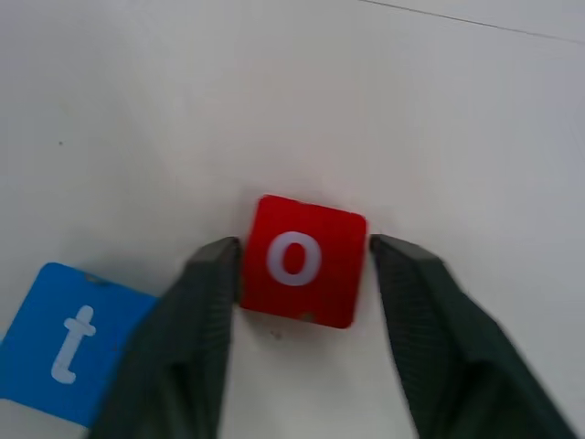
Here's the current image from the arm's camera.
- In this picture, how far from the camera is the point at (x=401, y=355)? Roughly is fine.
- The camera is separated from the point at (x=401, y=355) by 8 cm.
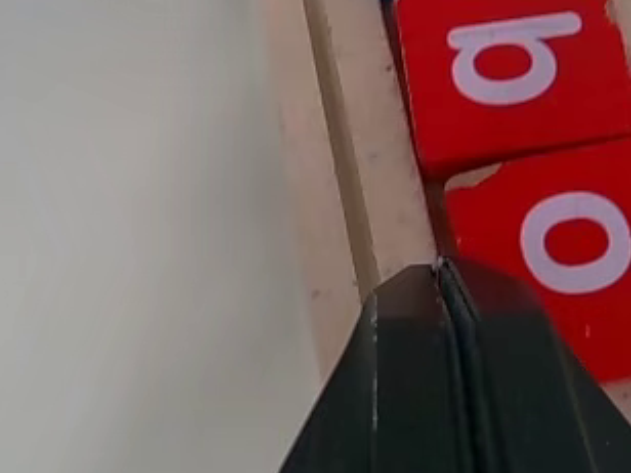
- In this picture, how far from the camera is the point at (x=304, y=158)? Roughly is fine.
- The camera is separated from the point at (x=304, y=158) by 11 cm.
